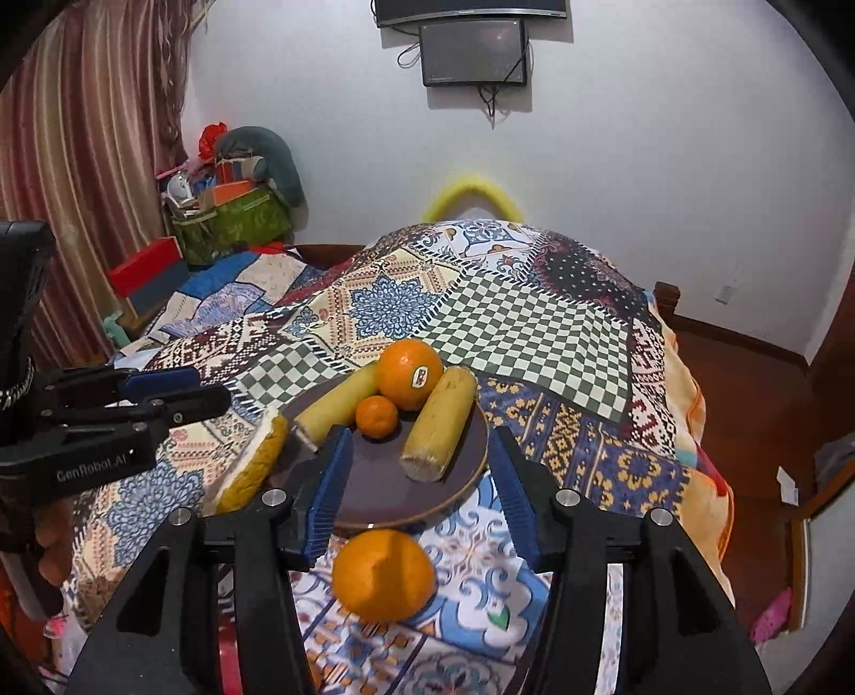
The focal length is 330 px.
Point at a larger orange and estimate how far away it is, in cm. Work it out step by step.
Location: (411, 368)
Edges: (390, 399), (425, 342)
Apparent span = sqrt((425 - 390)^2 + (399 - 342)^2) = 67 px
Actual span ≈ 6.1 cm
Distance = focal length * actual span / apparent span = 330 * 6.1 / 67 = 30.0 cm
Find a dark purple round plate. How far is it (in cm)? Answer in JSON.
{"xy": [381, 498], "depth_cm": 23.2}
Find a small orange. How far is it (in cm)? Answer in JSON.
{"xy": [384, 578], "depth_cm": 15.3}
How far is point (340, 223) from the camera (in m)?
1.581
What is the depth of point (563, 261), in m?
0.499
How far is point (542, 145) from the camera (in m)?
1.028
